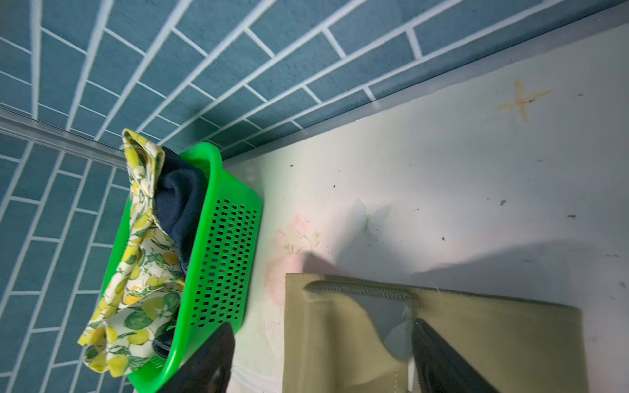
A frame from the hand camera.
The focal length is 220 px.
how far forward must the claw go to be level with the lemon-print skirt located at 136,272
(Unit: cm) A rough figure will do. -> 15 centimetres
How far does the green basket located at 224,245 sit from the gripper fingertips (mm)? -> 200 millimetres
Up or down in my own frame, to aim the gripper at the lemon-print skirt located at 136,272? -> down
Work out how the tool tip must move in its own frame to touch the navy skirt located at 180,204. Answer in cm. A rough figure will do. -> left: 16 centimetres, down: 3 centimetres and forward: 17 centimetres
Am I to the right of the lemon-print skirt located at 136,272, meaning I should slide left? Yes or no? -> yes
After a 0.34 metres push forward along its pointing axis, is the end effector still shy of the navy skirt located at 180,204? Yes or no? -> no
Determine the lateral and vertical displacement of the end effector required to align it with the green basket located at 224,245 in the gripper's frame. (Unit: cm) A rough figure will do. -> left: 11 centimetres and down: 7 centimetres
